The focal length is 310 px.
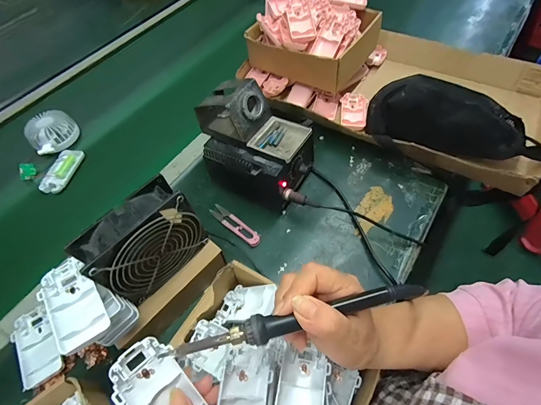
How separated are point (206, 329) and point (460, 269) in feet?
4.052

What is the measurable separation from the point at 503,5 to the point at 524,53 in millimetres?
1321

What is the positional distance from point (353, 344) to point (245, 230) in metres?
0.270

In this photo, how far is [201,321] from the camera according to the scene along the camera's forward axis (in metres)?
0.340

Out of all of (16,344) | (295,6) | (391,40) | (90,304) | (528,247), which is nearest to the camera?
(90,304)

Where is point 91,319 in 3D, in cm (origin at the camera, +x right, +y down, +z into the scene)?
(-17.1, 11.2, 29.0)

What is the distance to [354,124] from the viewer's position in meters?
0.582

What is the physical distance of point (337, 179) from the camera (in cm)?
52.3

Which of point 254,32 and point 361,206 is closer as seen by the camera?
point 361,206

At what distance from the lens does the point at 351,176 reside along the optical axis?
20.80 inches

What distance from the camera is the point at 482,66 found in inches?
24.21

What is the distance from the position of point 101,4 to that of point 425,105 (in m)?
1.002

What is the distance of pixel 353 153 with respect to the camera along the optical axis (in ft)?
1.828

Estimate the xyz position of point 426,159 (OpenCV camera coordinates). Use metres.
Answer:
(0.262, -0.072, 0.518)

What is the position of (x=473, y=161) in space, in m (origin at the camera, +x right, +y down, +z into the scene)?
(0.321, -0.064, 0.487)

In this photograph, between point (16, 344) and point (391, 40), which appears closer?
point (16, 344)

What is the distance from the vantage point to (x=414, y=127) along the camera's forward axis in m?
0.488

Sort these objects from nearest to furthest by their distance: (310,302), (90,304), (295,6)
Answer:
(310,302)
(90,304)
(295,6)

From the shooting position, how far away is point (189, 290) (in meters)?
0.421

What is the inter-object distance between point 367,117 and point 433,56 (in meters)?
0.222

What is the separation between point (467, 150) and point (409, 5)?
76.5cm

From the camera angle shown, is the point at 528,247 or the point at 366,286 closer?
the point at 366,286

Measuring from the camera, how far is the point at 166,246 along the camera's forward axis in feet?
1.137
